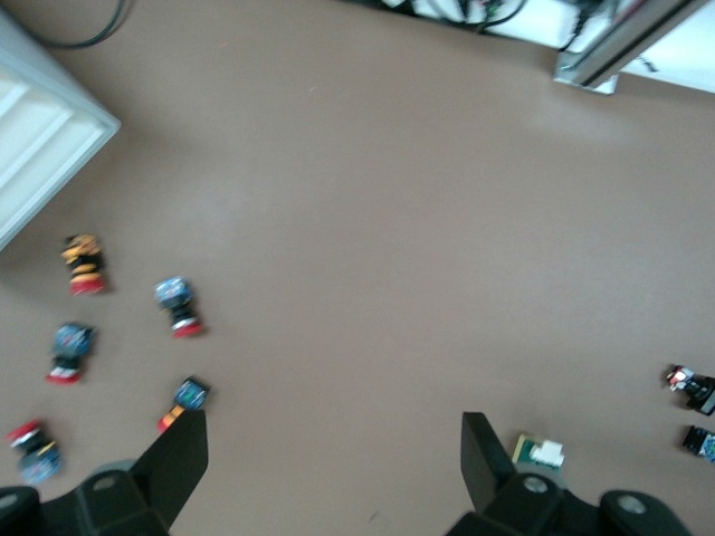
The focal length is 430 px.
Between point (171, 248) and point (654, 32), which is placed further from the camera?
point (171, 248)

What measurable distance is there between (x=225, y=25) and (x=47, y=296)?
453 mm

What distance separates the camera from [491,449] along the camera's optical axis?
122mm

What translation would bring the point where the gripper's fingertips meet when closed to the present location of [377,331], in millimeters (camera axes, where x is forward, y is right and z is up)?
(436, 33, -18)

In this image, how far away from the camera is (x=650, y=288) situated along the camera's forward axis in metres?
0.60

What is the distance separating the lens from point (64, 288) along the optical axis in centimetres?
60.1

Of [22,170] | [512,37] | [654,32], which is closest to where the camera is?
[654,32]

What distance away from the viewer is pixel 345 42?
1.955 ft

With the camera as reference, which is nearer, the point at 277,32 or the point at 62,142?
the point at 62,142

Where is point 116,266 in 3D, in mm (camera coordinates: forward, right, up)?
(599, -340, 9)

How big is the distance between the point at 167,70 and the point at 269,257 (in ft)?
0.97

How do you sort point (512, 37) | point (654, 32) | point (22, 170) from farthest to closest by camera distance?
point (512, 37) → point (22, 170) → point (654, 32)

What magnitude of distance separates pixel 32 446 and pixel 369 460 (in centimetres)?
45.8

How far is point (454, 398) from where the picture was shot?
602 millimetres

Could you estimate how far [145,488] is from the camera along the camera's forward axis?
114mm

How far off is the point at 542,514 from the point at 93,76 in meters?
0.73

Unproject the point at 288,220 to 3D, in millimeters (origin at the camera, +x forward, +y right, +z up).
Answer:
(599, -100, 72)

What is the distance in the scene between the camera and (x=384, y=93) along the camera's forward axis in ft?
1.96

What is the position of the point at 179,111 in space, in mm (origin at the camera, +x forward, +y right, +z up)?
(597, -252, 224)

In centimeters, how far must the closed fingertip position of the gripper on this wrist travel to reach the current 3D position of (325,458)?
48.2

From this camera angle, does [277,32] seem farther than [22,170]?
Yes

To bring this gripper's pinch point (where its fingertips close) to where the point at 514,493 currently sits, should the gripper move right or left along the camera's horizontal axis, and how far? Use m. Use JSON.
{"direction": "right", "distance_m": 0.046}

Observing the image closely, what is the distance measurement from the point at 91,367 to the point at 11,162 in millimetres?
282

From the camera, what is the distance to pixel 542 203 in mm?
599

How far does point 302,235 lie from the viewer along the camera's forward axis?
1.965 feet

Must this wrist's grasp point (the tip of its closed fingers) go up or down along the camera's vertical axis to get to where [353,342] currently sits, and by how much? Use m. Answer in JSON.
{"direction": "down", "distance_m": 0.034}

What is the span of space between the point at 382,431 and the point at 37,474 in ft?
1.55
